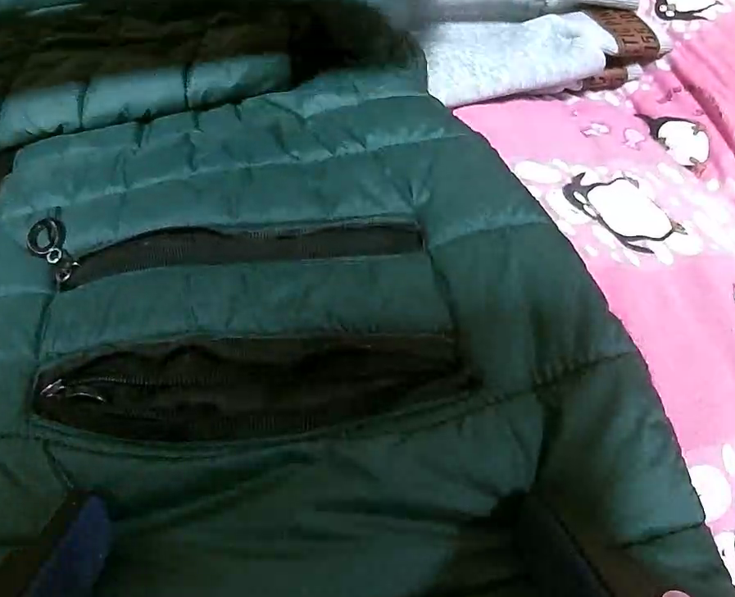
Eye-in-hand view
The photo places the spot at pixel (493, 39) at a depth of 10.8 inches.
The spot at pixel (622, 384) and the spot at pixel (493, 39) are 9.6 inches apart.
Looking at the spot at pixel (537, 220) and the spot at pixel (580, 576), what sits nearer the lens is the spot at pixel (580, 576).
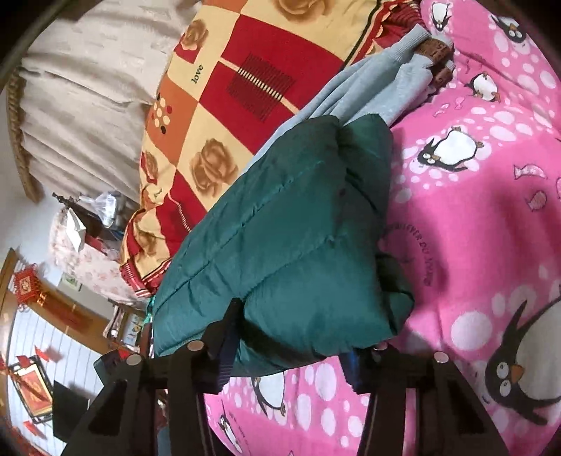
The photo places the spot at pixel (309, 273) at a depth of 3.3 inches.
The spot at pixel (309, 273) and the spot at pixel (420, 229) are 2.9 inches apart.
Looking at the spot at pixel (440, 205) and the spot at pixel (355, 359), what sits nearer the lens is the spot at pixel (355, 359).
